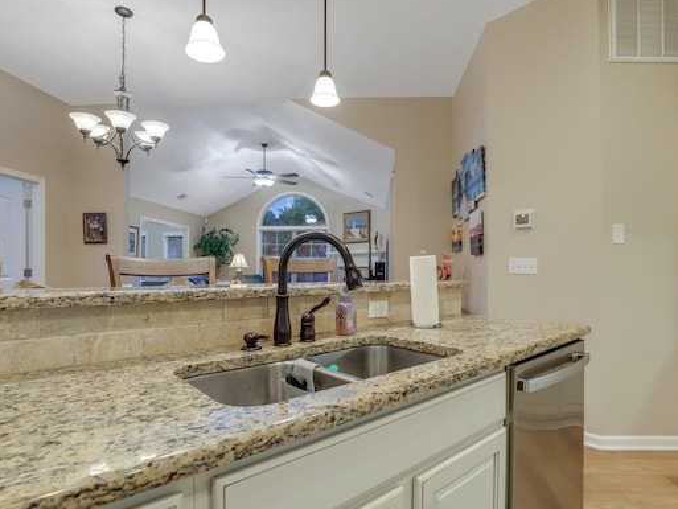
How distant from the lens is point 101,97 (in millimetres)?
4610

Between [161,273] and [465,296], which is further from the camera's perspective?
[465,296]

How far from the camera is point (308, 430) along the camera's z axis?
0.63m

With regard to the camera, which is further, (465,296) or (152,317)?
(465,296)

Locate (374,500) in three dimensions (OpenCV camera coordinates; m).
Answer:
(0.07, 0.48, 0.75)

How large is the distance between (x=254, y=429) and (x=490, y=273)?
2431 mm

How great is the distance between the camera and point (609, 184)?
2.28 metres

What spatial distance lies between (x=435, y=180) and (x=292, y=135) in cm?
261

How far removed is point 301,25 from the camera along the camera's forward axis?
303cm

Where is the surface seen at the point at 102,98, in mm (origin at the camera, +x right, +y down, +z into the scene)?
(-2718, -1797, 4653)

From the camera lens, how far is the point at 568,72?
7.99ft

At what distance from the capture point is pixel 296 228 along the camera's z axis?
32.9 ft

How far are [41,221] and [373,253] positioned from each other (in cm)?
567

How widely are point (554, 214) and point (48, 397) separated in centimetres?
264

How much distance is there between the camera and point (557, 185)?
246cm

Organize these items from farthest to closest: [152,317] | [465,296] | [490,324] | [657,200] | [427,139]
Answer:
[427,139] > [465,296] > [657,200] > [490,324] > [152,317]

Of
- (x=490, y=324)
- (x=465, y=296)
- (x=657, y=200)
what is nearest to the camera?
(x=490, y=324)

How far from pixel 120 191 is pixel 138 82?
137 cm

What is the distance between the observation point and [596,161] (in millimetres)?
2302

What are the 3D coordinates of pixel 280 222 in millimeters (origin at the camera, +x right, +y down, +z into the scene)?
(-1464, -805, 10040)

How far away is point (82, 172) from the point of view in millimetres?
4805

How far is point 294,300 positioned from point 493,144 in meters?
2.11

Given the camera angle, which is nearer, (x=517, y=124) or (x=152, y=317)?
(x=152, y=317)
